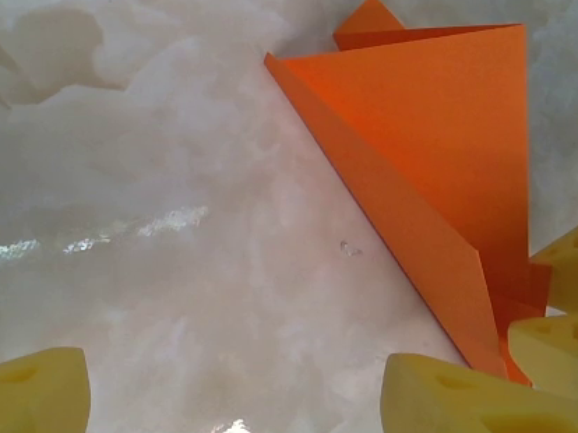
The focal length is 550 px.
Tell me the distance from the viewpoint to the spot at pixel (x=166, y=361).
Answer:
approx. 16.5 centimeters
Tell me: the plane at (x=437, y=137) or the spot at pixel (x=448, y=369), which is nearer the camera?
Answer:
the spot at pixel (x=448, y=369)
Find the depth of the spot at pixel (x=369, y=23).
Answer:
approx. 22.6 centimeters
So how far away from us is the spot at pixel (x=34, y=150) in this picture?
Answer:
approx. 14.3 centimeters
What's the camera depth reading for the spot at pixel (x=560, y=151)?
Answer:
approx. 33.1 centimeters
Could you estimate how far the spot at pixel (x=293, y=240) is from the camera?
Answer:
approx. 19.9 centimeters
